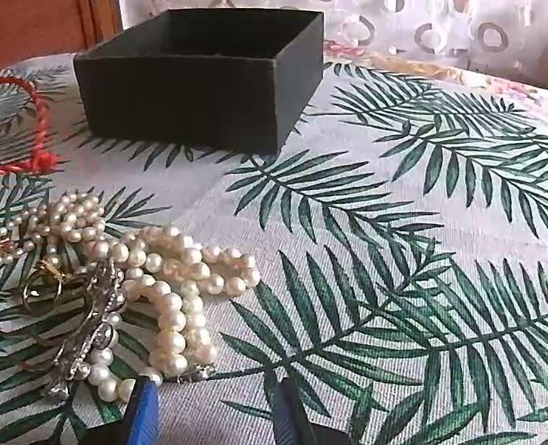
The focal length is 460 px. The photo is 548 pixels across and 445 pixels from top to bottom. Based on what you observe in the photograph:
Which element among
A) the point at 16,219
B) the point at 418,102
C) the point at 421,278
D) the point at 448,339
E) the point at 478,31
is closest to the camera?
the point at 448,339

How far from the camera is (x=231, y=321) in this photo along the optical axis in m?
0.160

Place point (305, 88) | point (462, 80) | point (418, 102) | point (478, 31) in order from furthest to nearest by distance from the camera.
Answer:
point (478, 31) > point (462, 80) > point (418, 102) > point (305, 88)

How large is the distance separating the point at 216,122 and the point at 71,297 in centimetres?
12.6

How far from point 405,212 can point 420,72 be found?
1.172 metres

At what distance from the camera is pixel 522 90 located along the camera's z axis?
1193 mm

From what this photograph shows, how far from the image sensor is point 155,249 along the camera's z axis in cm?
17.9

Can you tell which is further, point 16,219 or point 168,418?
point 16,219

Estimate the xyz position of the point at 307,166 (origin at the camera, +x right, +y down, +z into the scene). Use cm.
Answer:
(1.8, -3.0, 24.3)

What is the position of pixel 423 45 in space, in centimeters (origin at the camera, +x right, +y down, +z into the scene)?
(70.2, -82.5, 191.0)

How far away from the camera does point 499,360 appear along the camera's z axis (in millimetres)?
145

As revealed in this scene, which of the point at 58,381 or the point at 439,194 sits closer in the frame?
the point at 58,381

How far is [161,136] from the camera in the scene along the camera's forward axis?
265 mm

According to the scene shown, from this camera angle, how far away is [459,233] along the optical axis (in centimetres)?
20.0

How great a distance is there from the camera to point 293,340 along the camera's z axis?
15.3 cm

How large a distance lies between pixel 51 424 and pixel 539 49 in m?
2.231

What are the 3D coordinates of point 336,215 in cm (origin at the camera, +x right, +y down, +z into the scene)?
(2.9, -0.3, 20.8)

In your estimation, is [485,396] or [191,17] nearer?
[485,396]

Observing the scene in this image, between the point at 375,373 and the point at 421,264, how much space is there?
59 millimetres

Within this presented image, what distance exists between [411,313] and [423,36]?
2043 millimetres

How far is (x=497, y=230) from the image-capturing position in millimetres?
203

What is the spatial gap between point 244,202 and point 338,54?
48.60 inches

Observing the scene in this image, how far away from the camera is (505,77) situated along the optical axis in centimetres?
185.3
